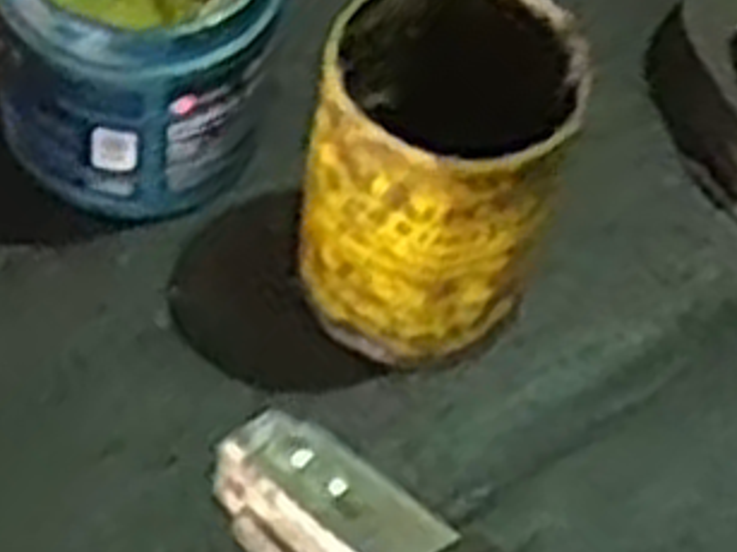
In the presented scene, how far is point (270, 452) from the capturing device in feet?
1.418

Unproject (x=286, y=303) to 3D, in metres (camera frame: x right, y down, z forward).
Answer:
(-0.028, 0.009, 0.603)

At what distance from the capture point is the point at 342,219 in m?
0.543

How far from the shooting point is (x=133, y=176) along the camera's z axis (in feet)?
1.920

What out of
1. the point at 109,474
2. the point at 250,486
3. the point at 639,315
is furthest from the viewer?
the point at 639,315

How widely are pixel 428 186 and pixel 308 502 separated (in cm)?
12.1

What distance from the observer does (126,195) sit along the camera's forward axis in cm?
59.4

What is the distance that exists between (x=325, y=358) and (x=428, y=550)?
7.42 inches

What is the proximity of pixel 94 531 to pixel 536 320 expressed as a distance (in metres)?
0.164

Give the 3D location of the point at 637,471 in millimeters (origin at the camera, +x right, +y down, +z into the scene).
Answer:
(84, 61, 580)

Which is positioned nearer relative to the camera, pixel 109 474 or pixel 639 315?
pixel 109 474

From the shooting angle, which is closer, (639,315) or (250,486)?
(250,486)

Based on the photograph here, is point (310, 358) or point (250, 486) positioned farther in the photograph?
point (310, 358)

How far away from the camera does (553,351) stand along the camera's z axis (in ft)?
1.976

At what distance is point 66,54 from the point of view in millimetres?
537

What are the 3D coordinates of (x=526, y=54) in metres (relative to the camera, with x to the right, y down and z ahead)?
(0.047, -0.066, 0.533)

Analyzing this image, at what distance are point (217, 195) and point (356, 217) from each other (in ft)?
0.288

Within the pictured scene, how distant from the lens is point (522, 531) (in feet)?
1.820

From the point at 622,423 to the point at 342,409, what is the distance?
0.091m

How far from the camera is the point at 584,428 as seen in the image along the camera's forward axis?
587 millimetres

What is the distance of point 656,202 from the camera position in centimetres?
64.3

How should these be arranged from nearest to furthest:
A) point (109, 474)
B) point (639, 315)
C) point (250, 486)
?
point (250, 486), point (109, 474), point (639, 315)

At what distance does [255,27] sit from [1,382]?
142 millimetres
